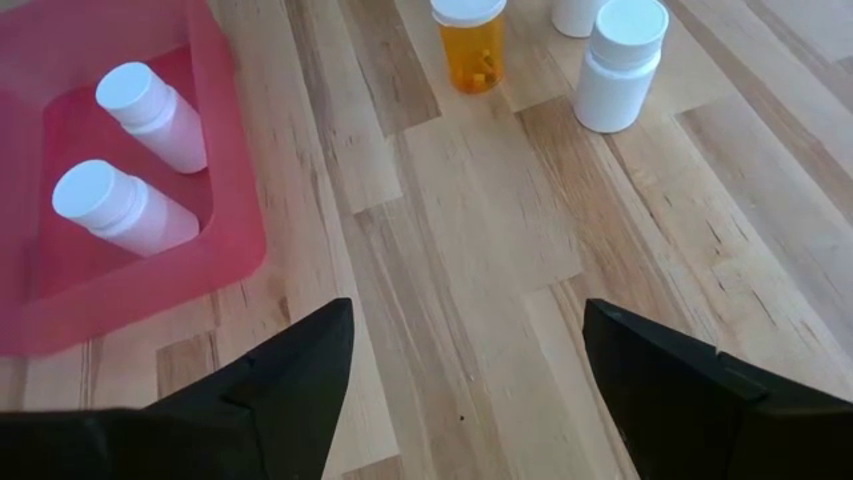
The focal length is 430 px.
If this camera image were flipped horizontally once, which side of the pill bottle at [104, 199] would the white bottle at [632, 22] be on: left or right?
Left.
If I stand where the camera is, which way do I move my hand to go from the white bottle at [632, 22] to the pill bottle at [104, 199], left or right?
Left.
